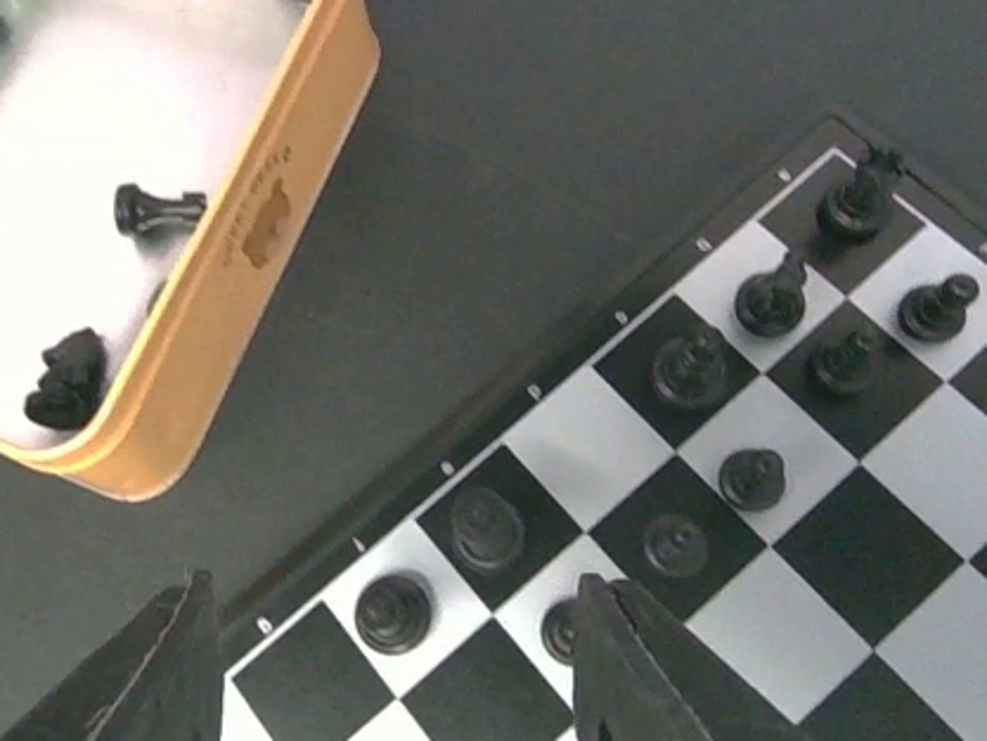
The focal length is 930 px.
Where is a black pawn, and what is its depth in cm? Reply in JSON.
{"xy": [933, 308], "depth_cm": 23.2}
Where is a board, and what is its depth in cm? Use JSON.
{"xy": [929, 604], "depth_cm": 21.6}
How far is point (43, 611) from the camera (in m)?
0.270
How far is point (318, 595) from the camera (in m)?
0.242
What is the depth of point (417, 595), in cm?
23.3
